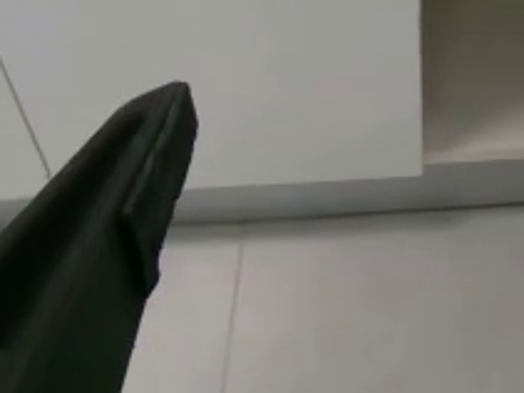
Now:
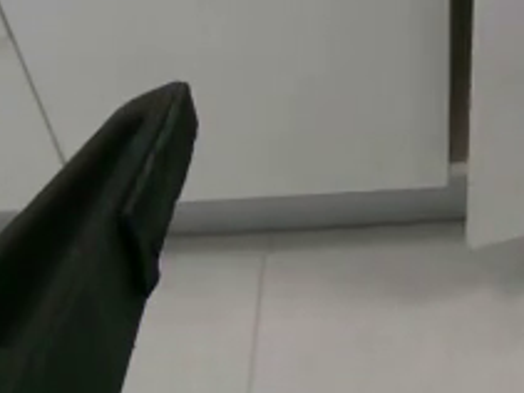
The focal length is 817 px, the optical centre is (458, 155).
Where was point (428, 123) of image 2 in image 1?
[401, 113]
